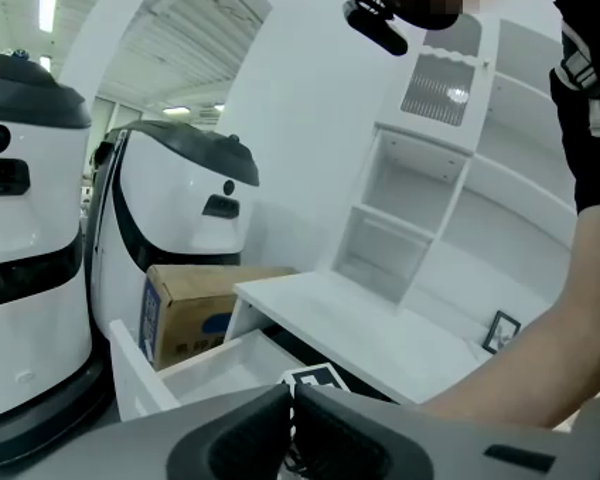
Quick one: pixel x=238, y=111 or pixel x=354, y=153, which is farther out from the camera?
Answer: pixel x=238, y=111
Which one is more in the foreground, pixel x=238, y=152 or pixel x=132, y=213?
Answer: pixel x=132, y=213
What's the camera depth reading for pixel x=312, y=374? Roughly is fine. Write numbers in words.
Answer: two hundred twenty-one millimetres
Now determine: pixel x=149, y=237 or pixel x=420, y=210, which is farther from the camera?
Answer: pixel x=420, y=210
Tell me the distance between pixel x=354, y=153 and pixel x=132, y=213. Roughly is fine. Write numbers in words.
Answer: eight hundred ninety-six millimetres
Pixel x=238, y=111 from pixel x=149, y=237, distance? Roughly is fine. Write numbers in words.
Answer: one thousand one hundred forty millimetres
From pixel x=238, y=152, how far is pixel x=420, y=210? Roughly is fine. Write numbers in words.
Answer: seven hundred fifteen millimetres
